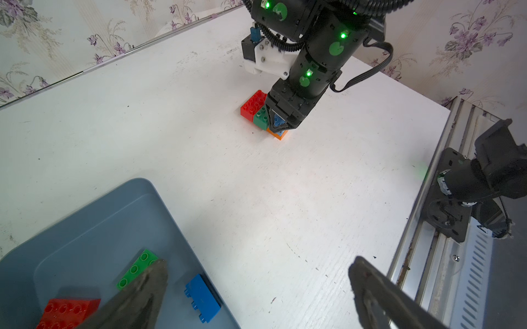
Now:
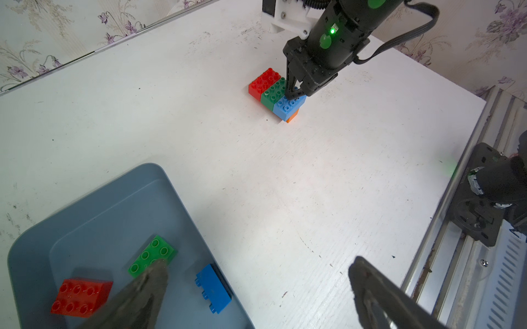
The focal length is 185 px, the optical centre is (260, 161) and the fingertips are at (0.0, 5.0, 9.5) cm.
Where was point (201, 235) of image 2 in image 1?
[190, 246]
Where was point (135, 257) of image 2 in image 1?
[123, 272]
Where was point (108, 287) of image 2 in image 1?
[96, 305]
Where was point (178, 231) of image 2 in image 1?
[167, 243]
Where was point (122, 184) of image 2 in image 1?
[110, 199]
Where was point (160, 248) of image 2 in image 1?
[149, 261]
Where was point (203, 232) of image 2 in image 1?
[192, 243]
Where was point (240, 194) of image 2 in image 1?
[228, 205]
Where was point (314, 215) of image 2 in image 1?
[300, 221]
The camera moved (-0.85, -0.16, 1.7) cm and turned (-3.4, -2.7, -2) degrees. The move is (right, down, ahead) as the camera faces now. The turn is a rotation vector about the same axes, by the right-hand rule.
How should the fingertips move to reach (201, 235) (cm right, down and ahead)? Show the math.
Same point in image 1: (190, 246)
Lens distortion: small
Corrected for the turn = (190, 246) rotated by (3.4, 2.7, 2) degrees = (199, 230)
Disparity in y = 230 - 235 = -5 px, too small to triangulate
Depth by eye ≈ 27.0 cm
Right of the camera ≈ -8.7 cm
Down from the camera ≈ 10.0 cm
From the fingertips = (right, down, depth) - fingertips = (-8.7, 10.0, 27.0) - (0.0, 5.0, 9.5) = (-8.7, 5.0, 17.5) cm
Between the fingers? no
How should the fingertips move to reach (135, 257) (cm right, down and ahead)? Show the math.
Same point in image 1: (123, 272)
Lens distortion: small
Corrected for the turn = (123, 272) rotated by (3.4, 2.7, 2) degrees = (137, 250)
Disparity in y = 250 - 257 = -7 px, too small to triangulate
Depth by eye ≈ 25.5 cm
Right of the camera ≈ -17.3 cm
Down from the camera ≈ 12.3 cm
From the fingertips = (right, down, depth) - fingertips = (-17.3, 12.3, 25.5) - (0.0, 5.0, 9.5) = (-17.3, 7.3, 16.0) cm
Between the fingers? no
